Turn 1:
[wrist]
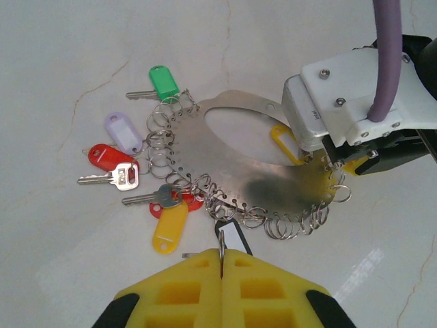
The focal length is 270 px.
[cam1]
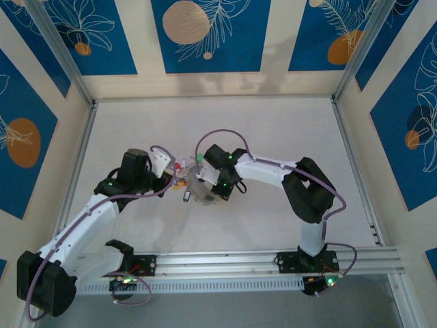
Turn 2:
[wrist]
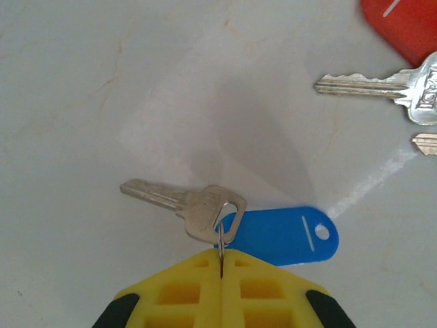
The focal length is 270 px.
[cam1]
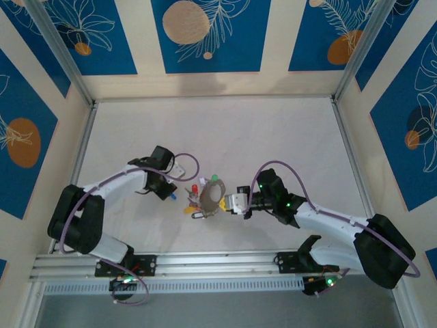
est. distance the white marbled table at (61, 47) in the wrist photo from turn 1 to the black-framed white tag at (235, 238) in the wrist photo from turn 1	10.5 in
